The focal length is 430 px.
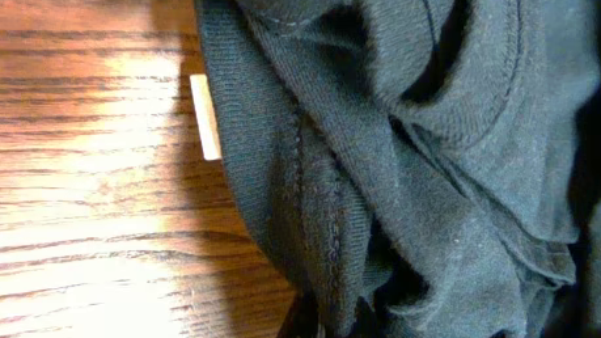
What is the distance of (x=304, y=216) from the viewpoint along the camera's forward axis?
10.5cm

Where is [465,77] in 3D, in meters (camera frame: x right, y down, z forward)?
(0.046, -0.025, 0.114)

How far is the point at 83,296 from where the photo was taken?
0.131 meters

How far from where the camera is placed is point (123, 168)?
0.123m

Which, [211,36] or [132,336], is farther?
[132,336]

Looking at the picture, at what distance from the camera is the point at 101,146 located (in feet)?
0.391

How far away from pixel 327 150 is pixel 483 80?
5.3 cm

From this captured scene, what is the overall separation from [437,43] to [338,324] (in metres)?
0.077

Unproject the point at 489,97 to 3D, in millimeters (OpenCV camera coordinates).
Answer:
(58, -22, 126)

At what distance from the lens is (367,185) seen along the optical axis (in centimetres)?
10.5

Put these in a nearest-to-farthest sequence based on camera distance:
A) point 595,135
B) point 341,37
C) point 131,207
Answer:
point 341,37, point 131,207, point 595,135

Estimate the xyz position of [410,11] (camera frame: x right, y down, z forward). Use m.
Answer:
(0.028, -0.040, 0.106)

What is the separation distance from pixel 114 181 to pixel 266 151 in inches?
1.75

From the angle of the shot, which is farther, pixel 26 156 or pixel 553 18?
pixel 553 18

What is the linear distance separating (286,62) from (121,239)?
7.1cm

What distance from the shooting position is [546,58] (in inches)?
6.28

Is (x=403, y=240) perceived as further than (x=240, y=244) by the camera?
No

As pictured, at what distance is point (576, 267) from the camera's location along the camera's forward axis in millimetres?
191

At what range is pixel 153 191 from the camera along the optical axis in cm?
12.7

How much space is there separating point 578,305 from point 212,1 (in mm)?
209

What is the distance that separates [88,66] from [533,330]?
0.668ft

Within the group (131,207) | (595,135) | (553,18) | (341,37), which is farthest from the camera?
(595,135)

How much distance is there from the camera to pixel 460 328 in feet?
0.464
